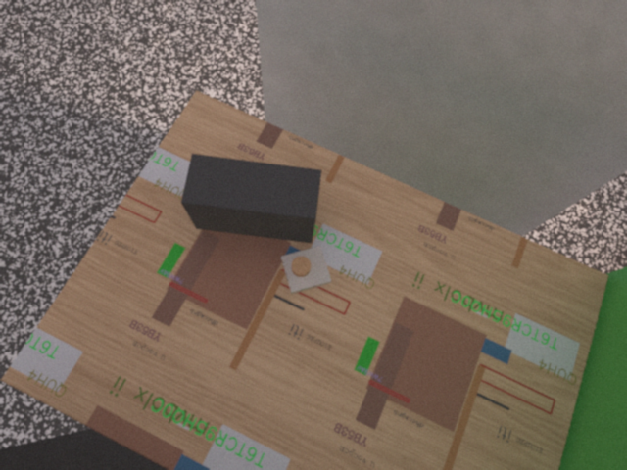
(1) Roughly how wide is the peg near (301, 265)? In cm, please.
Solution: 3.3
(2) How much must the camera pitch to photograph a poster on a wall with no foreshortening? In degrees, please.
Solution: 71
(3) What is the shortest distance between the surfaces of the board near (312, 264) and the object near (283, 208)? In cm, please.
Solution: 1.3
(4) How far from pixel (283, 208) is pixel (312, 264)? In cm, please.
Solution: 13.5
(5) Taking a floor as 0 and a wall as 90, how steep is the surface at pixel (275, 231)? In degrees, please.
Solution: 90
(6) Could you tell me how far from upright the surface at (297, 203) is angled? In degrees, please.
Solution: 90
